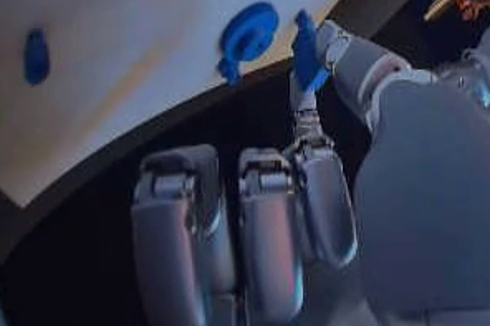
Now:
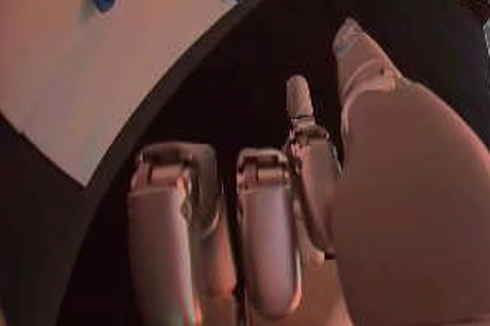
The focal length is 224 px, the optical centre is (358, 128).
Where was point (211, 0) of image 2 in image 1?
[199, 74]
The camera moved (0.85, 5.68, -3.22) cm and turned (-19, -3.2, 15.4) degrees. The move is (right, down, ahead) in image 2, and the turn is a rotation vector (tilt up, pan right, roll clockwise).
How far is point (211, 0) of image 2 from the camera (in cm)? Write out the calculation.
Same point in image 1: (199, 74)
Lens distortion: too large to triangulate
Depth: about 21.0 cm
